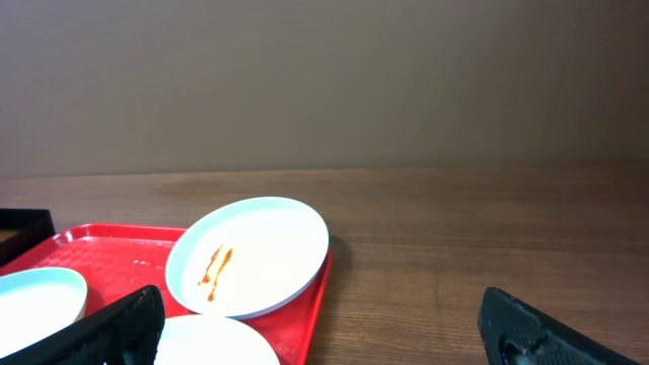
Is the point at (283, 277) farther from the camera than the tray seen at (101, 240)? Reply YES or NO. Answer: NO
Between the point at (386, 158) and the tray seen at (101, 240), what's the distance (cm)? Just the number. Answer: 47.5
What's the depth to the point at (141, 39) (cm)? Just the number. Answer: 56.5
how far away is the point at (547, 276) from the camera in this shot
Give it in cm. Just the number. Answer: 34.1
